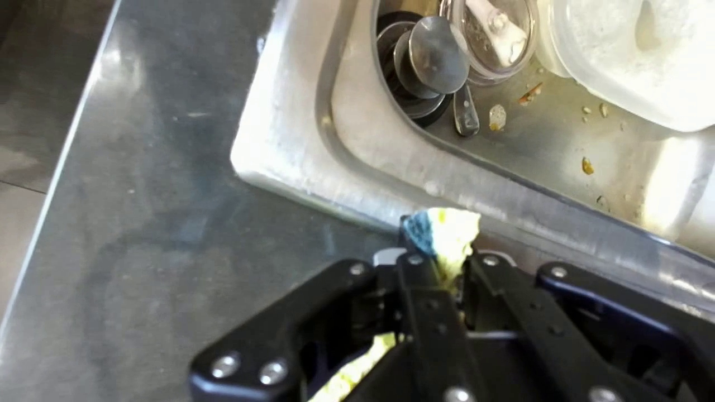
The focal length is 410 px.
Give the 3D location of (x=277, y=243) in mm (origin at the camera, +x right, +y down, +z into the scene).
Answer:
(-32, 16, 160)

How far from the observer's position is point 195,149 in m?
0.15

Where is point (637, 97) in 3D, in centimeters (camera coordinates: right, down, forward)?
(21.3, -8.0, 31.3)

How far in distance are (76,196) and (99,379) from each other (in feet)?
0.22

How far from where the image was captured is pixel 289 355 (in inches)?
3.45

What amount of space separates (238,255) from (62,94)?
932mm

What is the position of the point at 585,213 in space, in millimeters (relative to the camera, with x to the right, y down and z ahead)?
(112, 6, 203)

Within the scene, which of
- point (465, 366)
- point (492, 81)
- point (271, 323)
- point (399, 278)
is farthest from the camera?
point (492, 81)

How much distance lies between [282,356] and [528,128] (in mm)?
319

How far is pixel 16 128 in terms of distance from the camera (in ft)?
2.75

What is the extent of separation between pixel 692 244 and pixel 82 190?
1.503ft

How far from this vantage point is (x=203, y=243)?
0.499 feet

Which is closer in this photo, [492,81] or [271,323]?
[271,323]

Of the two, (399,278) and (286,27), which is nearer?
(399,278)

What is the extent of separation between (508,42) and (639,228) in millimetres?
168

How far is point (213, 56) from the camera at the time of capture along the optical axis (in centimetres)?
14.6

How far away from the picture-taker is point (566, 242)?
0.20 m

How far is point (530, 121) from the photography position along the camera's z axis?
0.35m

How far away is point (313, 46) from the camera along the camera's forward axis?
0.15 metres

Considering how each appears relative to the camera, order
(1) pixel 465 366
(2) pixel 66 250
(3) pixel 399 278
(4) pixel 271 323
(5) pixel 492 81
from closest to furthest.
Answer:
(1) pixel 465 366
(4) pixel 271 323
(3) pixel 399 278
(2) pixel 66 250
(5) pixel 492 81

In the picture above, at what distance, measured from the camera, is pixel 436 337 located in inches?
3.36

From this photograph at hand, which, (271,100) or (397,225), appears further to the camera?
(397,225)

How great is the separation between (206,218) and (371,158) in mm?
67
